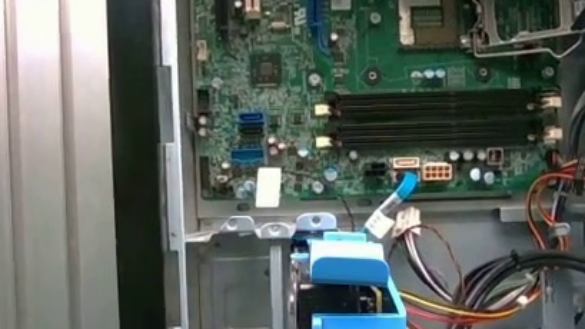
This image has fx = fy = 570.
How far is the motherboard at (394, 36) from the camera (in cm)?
37.4
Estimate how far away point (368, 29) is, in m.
0.383
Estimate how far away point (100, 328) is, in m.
0.409
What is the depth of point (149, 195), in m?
0.229
